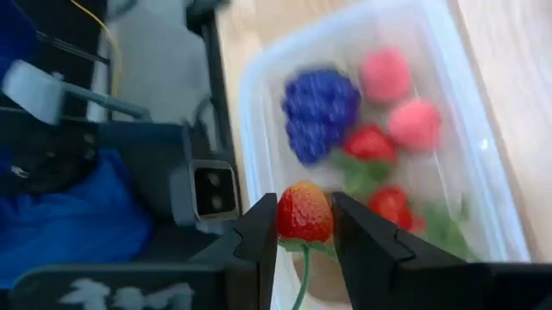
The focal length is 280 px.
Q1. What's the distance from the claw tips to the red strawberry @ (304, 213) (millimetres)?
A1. 7

